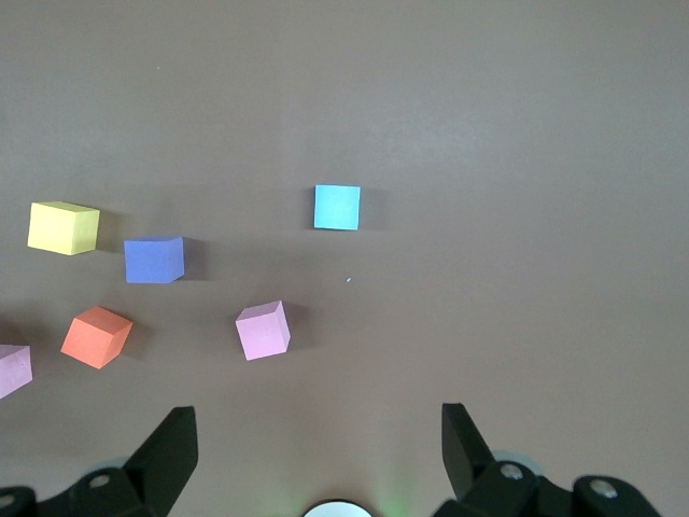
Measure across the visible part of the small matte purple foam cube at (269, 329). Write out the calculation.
Real size ≈ 6.8 cm
Edges: (240, 336), (287, 325)
Size in pixels = √((287 − 240)² + (336 − 325)²) = 48 px
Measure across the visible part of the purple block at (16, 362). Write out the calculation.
Real size ≈ 6.6 cm
Edges: (16, 346), (16, 389)
Size in pixels = 389 − 346 = 43 px
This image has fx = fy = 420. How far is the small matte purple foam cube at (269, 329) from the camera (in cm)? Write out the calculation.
Depth = focal length × real size / size in pixels = 420 × 6.8 / 48 = 59.5 cm
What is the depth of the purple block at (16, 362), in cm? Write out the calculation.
Depth = focal length × real size / size in pixels = 420 × 6.6 / 43 = 64.5 cm
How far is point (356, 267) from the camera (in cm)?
64.2
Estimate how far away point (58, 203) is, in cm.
61.0
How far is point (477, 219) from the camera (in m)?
0.627
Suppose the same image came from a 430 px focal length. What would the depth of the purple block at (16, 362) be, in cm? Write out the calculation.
Depth = focal length × real size / size in pixels = 430 × 6.6 / 43 = 66.0 cm
